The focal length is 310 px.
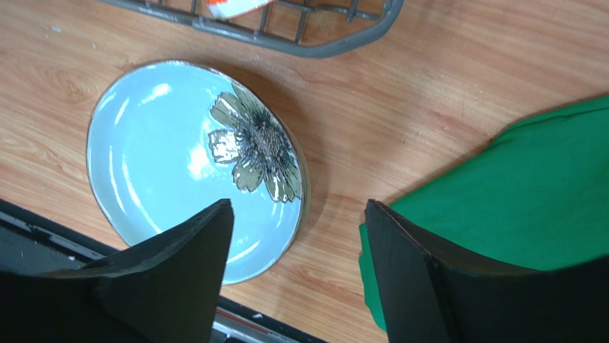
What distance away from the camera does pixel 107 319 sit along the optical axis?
58 mm

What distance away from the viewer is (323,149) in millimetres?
261

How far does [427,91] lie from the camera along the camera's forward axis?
23.1 centimetres

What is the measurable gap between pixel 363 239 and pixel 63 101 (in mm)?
314

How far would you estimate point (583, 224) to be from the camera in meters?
0.214

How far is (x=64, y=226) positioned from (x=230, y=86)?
0.959ft

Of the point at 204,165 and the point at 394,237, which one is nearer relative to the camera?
the point at 394,237

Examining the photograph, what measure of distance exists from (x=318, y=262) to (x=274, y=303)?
75 millimetres

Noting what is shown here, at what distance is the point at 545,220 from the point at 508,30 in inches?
5.45

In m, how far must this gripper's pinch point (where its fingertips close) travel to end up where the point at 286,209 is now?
0.109

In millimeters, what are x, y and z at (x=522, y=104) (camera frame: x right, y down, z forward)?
(161, -48, 221)

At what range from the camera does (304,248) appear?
0.975ft

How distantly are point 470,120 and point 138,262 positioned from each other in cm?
23.8

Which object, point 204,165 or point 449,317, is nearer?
point 449,317

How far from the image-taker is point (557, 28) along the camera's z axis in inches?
7.99

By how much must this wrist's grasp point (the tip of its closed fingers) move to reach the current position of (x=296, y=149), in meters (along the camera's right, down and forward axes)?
(-0.002, -0.033, 0.081)

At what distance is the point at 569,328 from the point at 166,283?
3.06 inches

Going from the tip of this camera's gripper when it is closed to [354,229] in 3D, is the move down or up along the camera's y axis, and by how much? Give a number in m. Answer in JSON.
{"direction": "down", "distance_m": 0.037}

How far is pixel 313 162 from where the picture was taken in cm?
26.7

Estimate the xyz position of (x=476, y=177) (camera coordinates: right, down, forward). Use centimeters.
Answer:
(13.2, 0.6, 22.9)

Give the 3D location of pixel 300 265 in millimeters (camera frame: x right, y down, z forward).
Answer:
(0, 94, 304)

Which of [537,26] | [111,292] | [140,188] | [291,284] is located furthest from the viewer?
[291,284]

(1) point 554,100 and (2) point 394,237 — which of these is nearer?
(2) point 394,237

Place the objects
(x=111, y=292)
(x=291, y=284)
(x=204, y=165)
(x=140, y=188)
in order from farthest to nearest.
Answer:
(x=291, y=284) > (x=140, y=188) > (x=204, y=165) > (x=111, y=292)

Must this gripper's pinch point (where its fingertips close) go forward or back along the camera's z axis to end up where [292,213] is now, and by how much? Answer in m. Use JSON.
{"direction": "forward", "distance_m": 0.103}

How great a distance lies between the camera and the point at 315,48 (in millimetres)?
151

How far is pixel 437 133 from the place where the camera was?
0.239m
